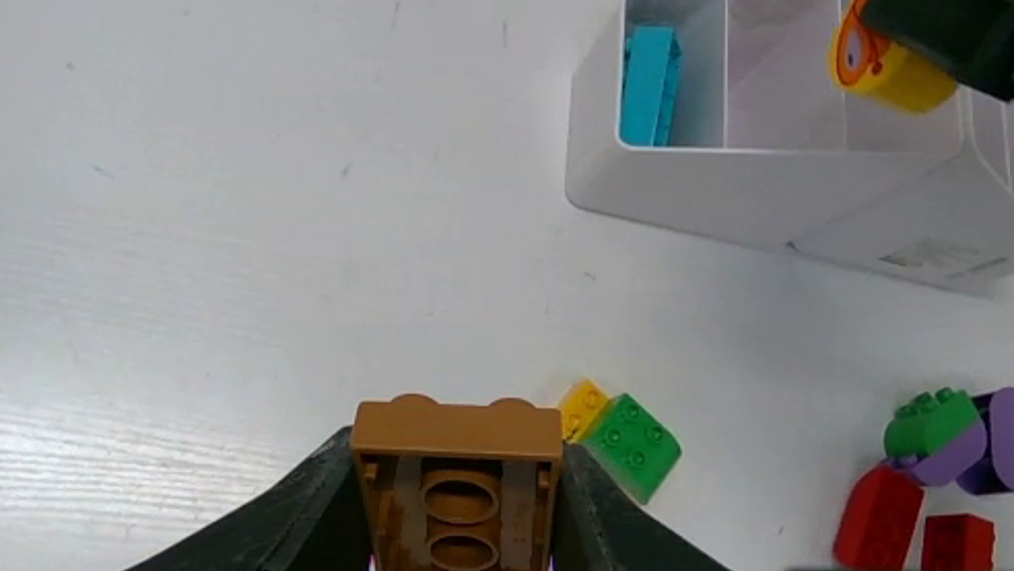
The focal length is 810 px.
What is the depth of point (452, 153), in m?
0.442
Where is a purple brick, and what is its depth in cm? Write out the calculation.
Pixel: (1010, 468)
Edges: (1000, 390), (1000, 491)
Size in pixels = 491 - 390 = 101 px
Physical size ≈ 6.0 cm
Distance = focal length * physical size / size in pixels = 810 * 6.0 / 101 = 48.1 cm
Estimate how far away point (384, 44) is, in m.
0.445
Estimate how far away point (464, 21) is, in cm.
46.3
